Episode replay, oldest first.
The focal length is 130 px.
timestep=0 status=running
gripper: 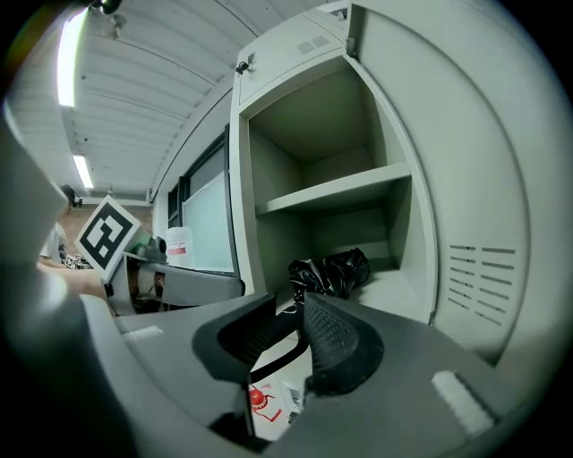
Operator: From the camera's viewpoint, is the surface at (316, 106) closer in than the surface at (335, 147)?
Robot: yes
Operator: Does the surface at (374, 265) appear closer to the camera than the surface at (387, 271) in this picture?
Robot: no
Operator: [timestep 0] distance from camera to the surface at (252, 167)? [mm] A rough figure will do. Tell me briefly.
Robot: 293 millimeters.
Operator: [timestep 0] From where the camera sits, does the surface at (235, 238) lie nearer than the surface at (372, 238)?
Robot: yes
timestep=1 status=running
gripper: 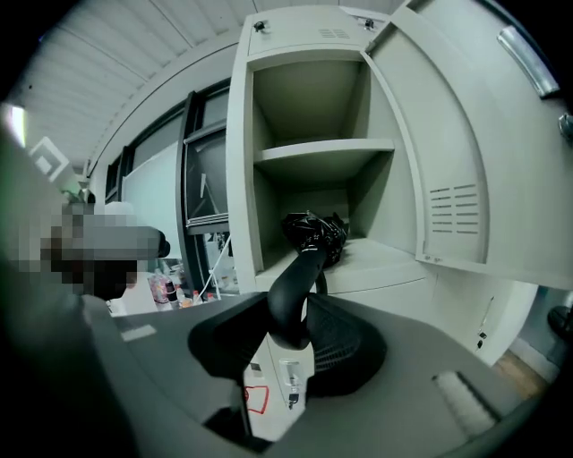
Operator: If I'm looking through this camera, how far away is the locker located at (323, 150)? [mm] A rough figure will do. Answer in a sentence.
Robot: The camera is 207 millimeters from the locker located at (323, 150).
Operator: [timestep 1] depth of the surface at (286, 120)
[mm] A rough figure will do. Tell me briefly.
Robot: About 406 millimeters from the camera.
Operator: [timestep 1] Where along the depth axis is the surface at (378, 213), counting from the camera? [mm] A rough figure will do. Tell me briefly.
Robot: Close to 296 millimeters.
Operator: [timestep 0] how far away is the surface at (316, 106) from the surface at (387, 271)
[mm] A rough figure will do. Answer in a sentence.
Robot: The distance is about 449 millimeters.
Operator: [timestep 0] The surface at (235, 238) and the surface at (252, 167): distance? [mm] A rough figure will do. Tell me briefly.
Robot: Straight line: 171 millimeters.
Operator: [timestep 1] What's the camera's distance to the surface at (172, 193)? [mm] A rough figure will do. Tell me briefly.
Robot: 1044 millimeters or so.
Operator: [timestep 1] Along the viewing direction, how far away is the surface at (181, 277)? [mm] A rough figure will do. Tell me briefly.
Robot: About 1114 millimeters from the camera.
